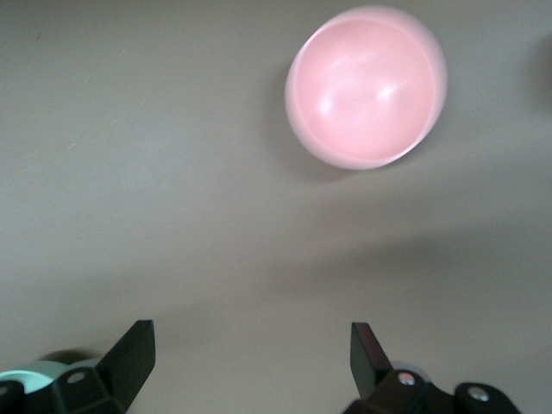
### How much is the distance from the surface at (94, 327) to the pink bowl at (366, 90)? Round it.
approximately 41 cm

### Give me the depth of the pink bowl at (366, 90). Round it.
approximately 34 cm

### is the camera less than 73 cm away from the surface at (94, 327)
yes

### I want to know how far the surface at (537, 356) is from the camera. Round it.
approximately 37 cm

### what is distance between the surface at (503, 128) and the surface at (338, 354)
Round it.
approximately 30 cm

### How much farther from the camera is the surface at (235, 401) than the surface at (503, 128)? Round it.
approximately 5 cm

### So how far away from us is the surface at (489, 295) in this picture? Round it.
approximately 37 cm

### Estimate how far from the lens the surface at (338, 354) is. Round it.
approximately 38 cm

